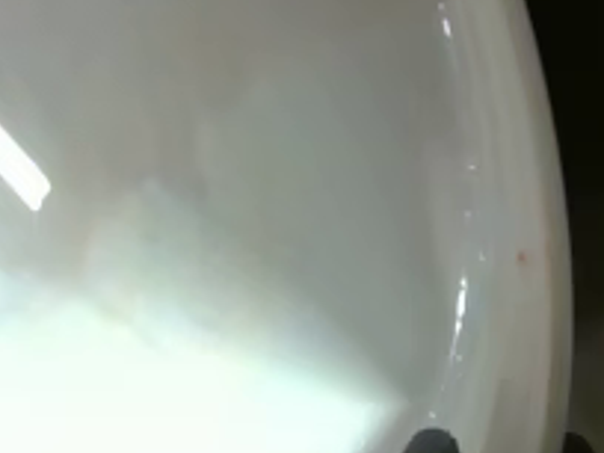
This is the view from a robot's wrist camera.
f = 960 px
More than 2.6 inches between the camera and the spot at <478, 105>?
1. Yes
2. No
1
What's the distance from my viewpoint to the spot at <555, 253>?
1. 1.8 inches
2. 3.7 inches
2
Where along the depth axis is the spot at <602, 205>, counting from the camera?
1. 3.7 inches
2. 6.4 inches
3. 2.2 inches
4. 11.0 inches
1
How much is the distance from the spot at <220, 374> to the spot at <93, 359>?
0.7 inches
What's the distance between the spot at <478, 122> and the spot at <555, 253>?
1. 1.1 inches
2. 0.6 inches
2
depth from camera for the spot at <93, 359>
1. 3.3 inches
2. 8.3 inches
3. 13.2 inches
4. 5.2 inches
4
